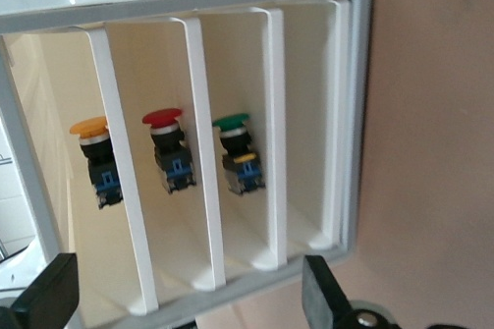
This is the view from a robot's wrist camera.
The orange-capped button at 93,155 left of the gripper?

Yes

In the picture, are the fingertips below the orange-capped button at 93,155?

Yes.

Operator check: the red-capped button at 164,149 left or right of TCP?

I'd say left.

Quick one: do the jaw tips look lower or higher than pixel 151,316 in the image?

In the image, the jaw tips appear higher than pixel 151,316.

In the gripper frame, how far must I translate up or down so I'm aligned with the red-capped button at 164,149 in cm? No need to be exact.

3 cm up.

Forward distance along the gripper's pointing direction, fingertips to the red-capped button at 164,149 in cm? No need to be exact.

Still 20 cm.

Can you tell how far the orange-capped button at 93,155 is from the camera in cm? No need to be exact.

Its depth is about 33 cm.

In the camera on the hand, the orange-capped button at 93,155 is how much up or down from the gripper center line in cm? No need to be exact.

3 cm up in the tool frame.

